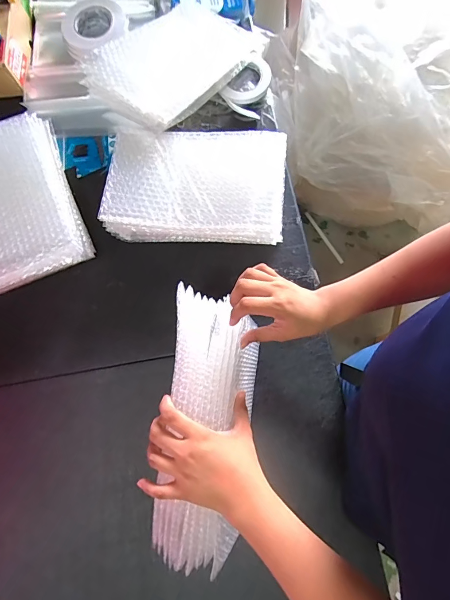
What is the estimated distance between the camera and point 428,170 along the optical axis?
82.3cm

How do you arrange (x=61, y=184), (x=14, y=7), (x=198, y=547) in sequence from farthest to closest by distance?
(x=14, y=7) → (x=61, y=184) → (x=198, y=547)

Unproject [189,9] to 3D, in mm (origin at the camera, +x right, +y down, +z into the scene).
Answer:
(-71, -595, 710)

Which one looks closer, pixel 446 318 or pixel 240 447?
pixel 446 318

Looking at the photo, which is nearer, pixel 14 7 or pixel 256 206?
pixel 256 206

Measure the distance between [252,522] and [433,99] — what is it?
0.844m

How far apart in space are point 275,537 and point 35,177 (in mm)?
634

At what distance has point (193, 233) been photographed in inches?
23.07

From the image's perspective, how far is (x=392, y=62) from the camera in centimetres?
67.2

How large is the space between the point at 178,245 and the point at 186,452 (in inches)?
14.72

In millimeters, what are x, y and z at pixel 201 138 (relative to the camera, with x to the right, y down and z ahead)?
(-41, -286, 614)

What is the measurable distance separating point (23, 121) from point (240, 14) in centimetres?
49.6

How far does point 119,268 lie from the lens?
2.070ft

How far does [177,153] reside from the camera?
0.604m

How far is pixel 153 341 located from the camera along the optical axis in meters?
0.595

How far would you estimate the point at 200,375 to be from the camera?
41.5 cm

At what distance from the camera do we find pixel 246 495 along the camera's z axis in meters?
0.347

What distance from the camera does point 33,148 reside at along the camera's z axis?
0.616m

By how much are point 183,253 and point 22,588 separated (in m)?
0.577

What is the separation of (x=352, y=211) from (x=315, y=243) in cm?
21.0

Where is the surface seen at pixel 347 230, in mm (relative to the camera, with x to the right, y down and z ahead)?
(503, -284, 1409)

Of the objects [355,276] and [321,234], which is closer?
[355,276]

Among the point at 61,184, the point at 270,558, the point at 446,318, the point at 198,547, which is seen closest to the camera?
the point at 446,318
